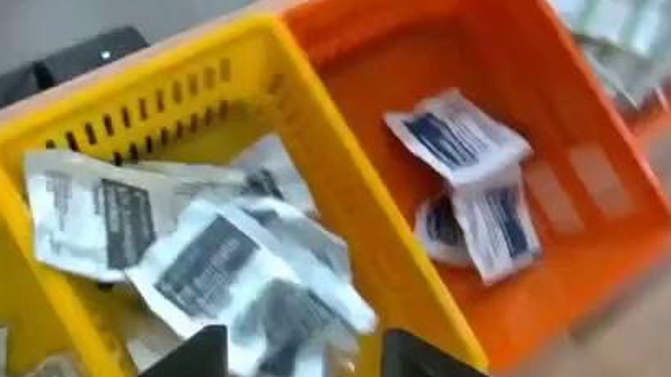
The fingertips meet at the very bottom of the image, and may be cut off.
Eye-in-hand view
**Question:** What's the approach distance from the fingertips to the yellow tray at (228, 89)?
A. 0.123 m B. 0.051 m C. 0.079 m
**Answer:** A. 0.123 m

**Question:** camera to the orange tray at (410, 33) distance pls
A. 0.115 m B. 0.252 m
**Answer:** B. 0.252 m

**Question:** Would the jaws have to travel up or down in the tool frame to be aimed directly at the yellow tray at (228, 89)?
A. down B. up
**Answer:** B. up

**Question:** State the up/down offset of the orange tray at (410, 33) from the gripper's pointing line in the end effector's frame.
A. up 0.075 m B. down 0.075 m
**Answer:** A. up 0.075 m

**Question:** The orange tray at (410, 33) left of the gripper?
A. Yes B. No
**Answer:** B. No

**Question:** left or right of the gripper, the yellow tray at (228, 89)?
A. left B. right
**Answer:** A. left

